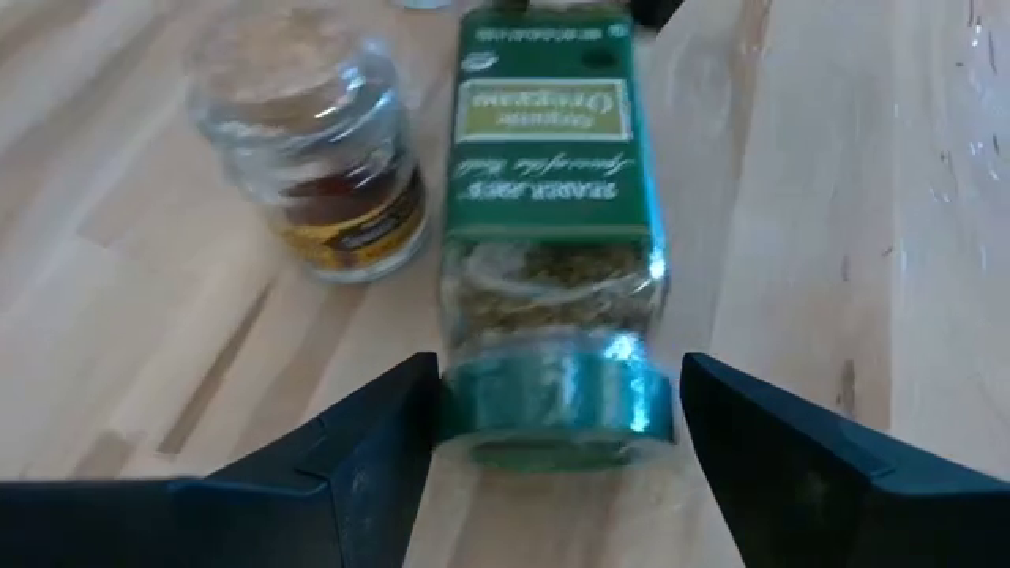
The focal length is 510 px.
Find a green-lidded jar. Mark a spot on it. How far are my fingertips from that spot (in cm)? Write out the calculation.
Where the fingertips would meet: at (562, 374), depth ≈ 10.9 cm
Green-lidded jar: at (559, 403), depth ≈ 8.3 cm
Ahead = object depth − fingertip depth = 8.3 − 10.9 = -2.6 cm
Right of the fingertips ≈ -0.3 cm
Down from the fingertips ≈ 0.0 cm
Total distance = √(ahead² + right² + down²) = √((-2.6)² + (-0.3)² + 0.0²) = 2.6 cm
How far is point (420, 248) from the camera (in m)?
0.14
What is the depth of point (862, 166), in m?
0.15
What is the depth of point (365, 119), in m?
0.10
